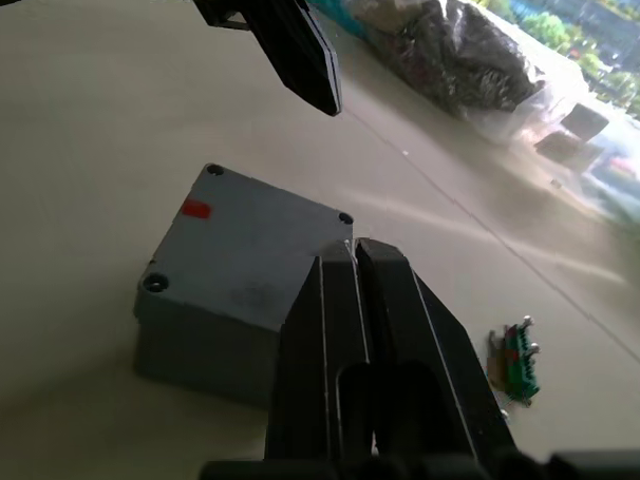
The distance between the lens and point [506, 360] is 9.1 inches.
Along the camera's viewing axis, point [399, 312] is 2.7 inches out.
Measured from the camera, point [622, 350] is 11.0 inches away.
